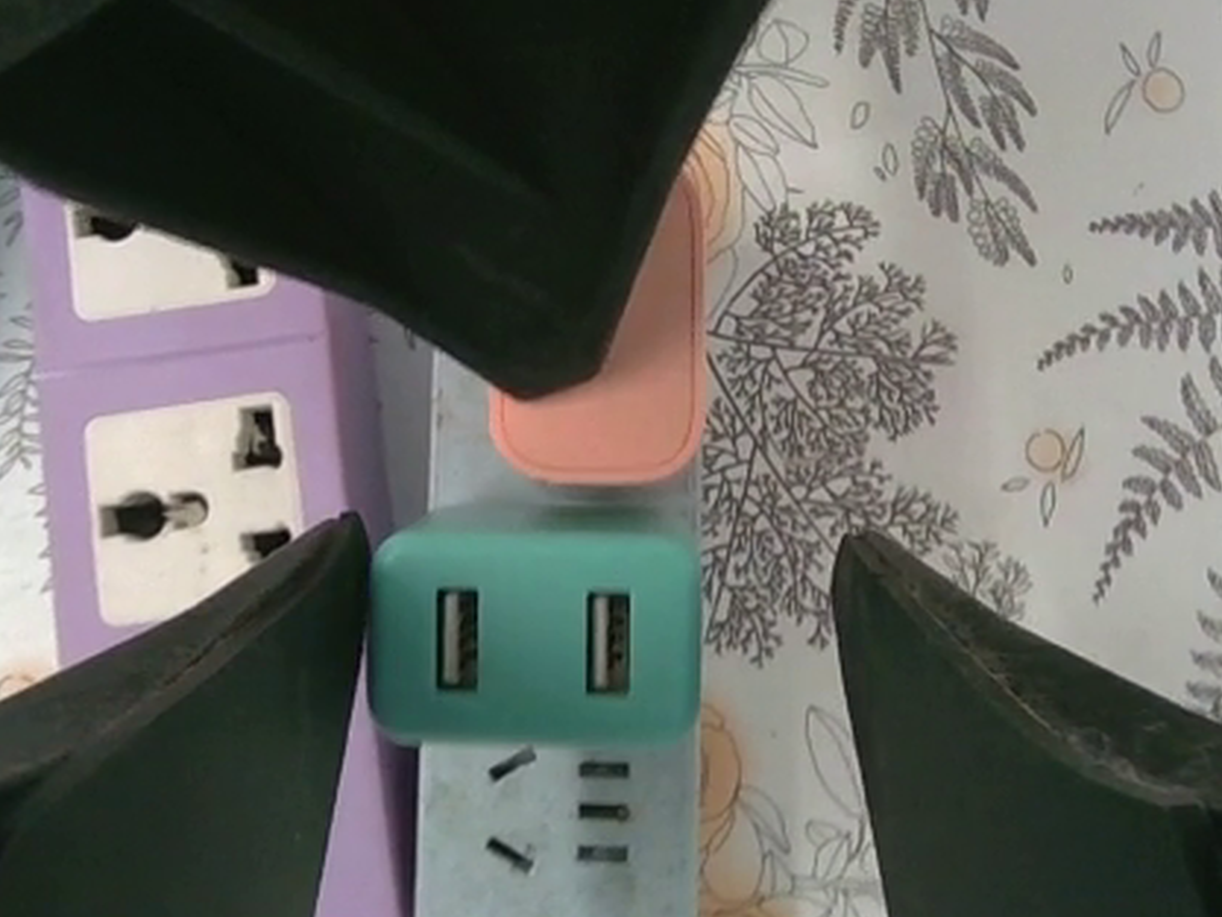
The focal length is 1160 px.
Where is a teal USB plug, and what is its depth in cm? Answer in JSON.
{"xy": [537, 640], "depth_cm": 13.7}
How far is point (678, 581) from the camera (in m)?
0.137
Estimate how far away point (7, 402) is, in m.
0.217
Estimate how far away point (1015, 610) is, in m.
0.209
